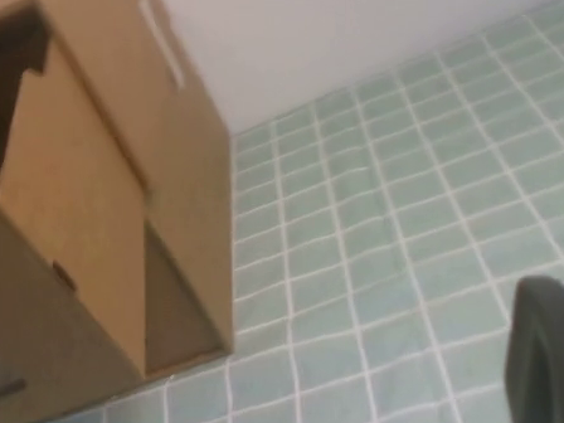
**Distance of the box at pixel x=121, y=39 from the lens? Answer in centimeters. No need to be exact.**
About 55 centimeters.

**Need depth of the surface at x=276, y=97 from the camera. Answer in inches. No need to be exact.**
Approximately 33 inches.

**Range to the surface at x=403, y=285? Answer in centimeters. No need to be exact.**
Roughly 54 centimeters.

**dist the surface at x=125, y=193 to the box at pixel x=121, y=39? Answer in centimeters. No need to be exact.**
I get 16 centimeters.

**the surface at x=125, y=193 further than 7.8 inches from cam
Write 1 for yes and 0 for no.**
1

